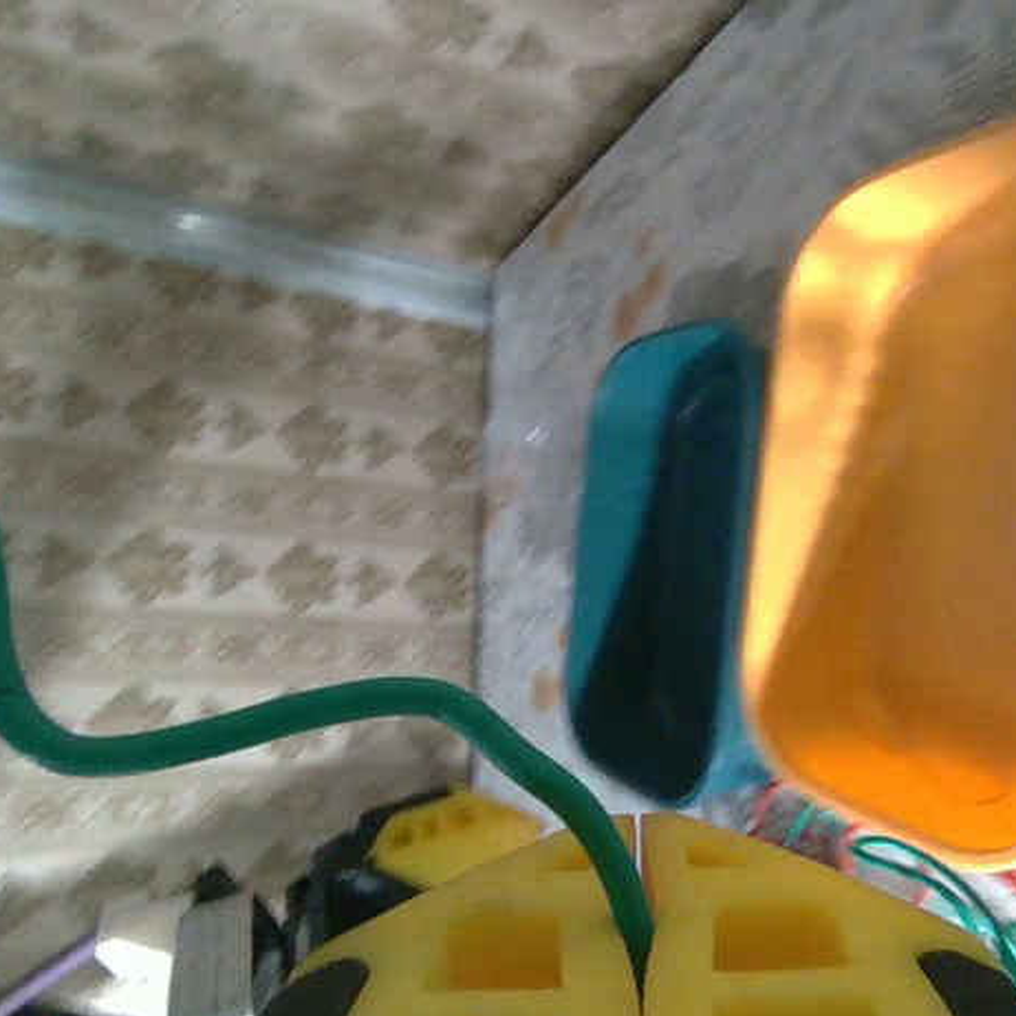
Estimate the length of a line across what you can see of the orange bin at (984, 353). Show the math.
Physical span: about 24.0 cm
Edge pixels: (923, 842), (1010, 124)
Span in pixels = sqrt((1010 - 923)^2 + (842 - 124)^2) = 723 px
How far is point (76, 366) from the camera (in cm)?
76.7
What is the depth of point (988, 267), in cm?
35.6
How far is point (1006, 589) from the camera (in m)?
0.337
